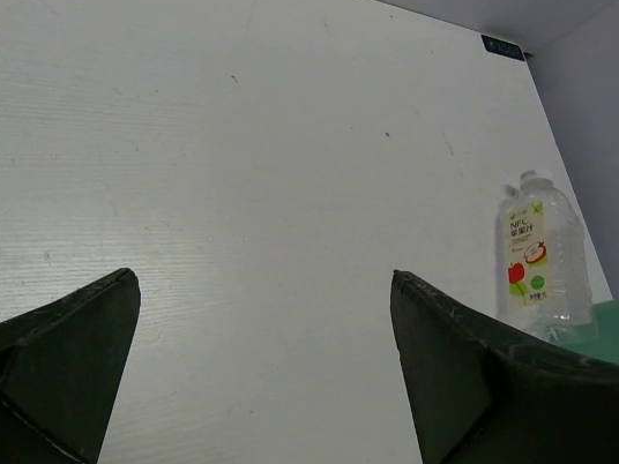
Depth reading at the point at <500, 134>?
1) 70.5 cm
2) 138.6 cm
Answer: 1
What is the depth value of the point at <147, 201>?
1) 93.0 cm
2) 24.5 cm
3) 38.3 cm
4) 59.7 cm
Answer: 3
Figure out whether the point at <53, 401> or the point at <595, 225> is nearer the camera.
1) the point at <595, 225>
2) the point at <53, 401>
Answer: 2
Guess how far the point at <390, 169> is from the lens.
1) 112.8 cm
2) 55.4 cm
3) 466.9 cm
4) 229.4 cm
Answer: 2
What is the distance between the camera and the point at <435, 278>?
1) 91.1 cm
2) 53.7 cm
Answer: 2
Say how far the point at <470, 193> is from the point at <390, 169>.
1) 48.5 cm
2) 13.6 cm
3) 25.7 cm
4) 91.4 cm
Answer: 2
